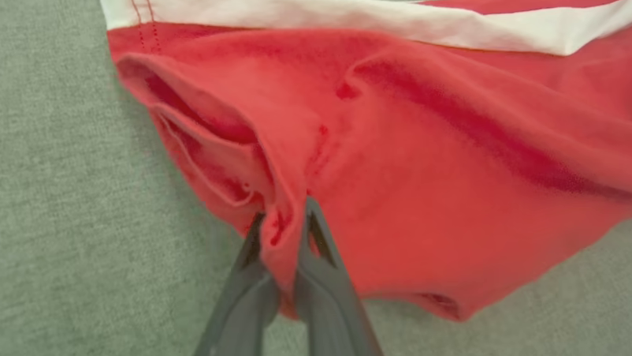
[request] Has pixel column 131, row 196 got more than 8 cm of space between it and the camera?
[reply] Yep.
[request] Pixel column 167, row 353 and pixel column 481, row 274: which one is nearer to the camera?
[reply] pixel column 167, row 353
[request] From pixel column 446, row 267, how far is pixel column 131, row 196? Give it in cm.
[reply] 12.0
[request] please estimate depth for pixel column 343, row 143
Give it in cm.
[reply] 14.9
[request] Pixel column 27, row 73 and pixel column 167, row 353: distance? Give it in cm.
[reply] 12.4
[request] Depth estimate for pixel column 27, row 73, please. Give it in cm.
[reply] 14.6
[request] Quick one: depth of pixel column 446, row 267? Give it in cm.
[reply] 14.6
